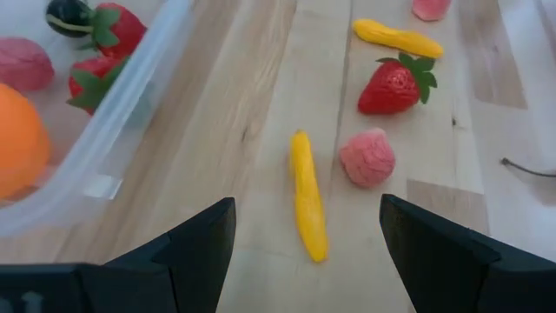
Which side of the strawberry at pixel (395, 84) do I nudge, right or left, so it ends up closer to the middle of the image?
=> right
Seen from the camera, does reaching the strawberry at pixel (395, 84) from its left put the hand between the small yellow pepper at pixel (307, 196) and the strawberry at pixel (395, 84)?
=> yes
Where, left or right, would the pink berry be in a left-right mirrored copy of the picture?
=> left
The pink berry would end up on which side, right or left, if the picture were turned through 360°?
=> right
